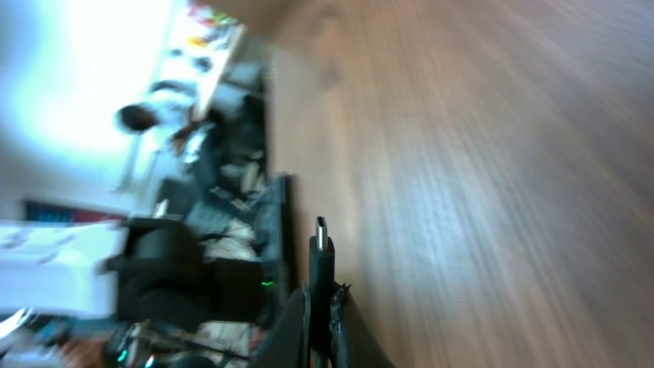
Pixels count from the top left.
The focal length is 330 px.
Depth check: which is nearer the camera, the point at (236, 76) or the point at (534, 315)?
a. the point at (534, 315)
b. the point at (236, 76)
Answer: a. the point at (534, 315)
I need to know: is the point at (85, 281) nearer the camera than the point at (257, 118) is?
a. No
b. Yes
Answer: b. Yes
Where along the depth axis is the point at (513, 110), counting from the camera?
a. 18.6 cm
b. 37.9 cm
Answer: a. 18.6 cm
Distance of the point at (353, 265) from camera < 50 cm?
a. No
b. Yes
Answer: b. Yes
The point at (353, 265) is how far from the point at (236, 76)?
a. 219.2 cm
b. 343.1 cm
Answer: a. 219.2 cm
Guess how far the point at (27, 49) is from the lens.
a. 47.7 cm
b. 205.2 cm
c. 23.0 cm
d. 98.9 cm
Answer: b. 205.2 cm
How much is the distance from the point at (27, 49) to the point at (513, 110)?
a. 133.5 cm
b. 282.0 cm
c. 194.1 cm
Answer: b. 282.0 cm
